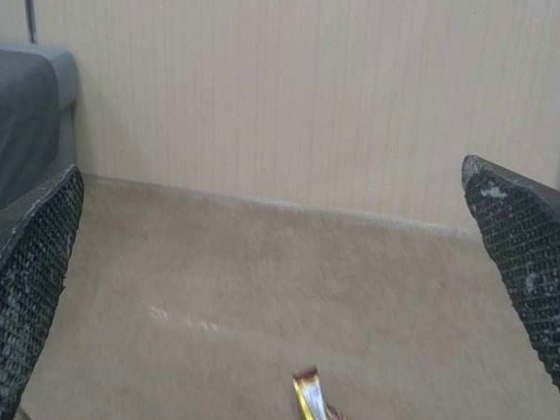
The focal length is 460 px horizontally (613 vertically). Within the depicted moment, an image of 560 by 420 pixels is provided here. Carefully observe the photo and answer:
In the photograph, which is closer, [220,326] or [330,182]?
[220,326]

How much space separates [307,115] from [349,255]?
0.905 feet

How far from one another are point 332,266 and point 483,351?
12.40 inches

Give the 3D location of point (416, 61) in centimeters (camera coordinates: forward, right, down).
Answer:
(107.0, 31.0, -25.5)

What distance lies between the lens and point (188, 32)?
1.11m

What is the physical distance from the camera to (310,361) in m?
0.83

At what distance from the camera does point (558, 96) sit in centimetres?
105.9

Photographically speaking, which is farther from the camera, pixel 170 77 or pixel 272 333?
pixel 170 77

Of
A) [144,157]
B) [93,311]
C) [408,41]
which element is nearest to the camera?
[93,311]

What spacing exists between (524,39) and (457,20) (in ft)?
0.47

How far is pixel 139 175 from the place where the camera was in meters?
1.27

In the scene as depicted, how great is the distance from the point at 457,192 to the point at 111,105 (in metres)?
0.91

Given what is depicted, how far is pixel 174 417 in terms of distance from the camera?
0.72 metres

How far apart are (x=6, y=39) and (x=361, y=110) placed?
0.97 metres

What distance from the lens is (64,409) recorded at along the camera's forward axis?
27.90 inches

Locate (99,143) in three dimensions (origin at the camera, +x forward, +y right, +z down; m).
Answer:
(1.255, -0.512, -0.139)

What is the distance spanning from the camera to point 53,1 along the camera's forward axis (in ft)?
3.71

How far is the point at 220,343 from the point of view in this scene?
848mm

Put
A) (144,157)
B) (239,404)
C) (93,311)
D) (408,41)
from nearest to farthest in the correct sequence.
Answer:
(239,404)
(93,311)
(408,41)
(144,157)

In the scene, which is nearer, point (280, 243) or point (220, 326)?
point (220, 326)

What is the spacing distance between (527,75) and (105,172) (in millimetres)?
1079

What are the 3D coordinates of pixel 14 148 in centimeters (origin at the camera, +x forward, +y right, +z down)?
(94.1, -57.6, -9.8)

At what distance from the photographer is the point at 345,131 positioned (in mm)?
1149
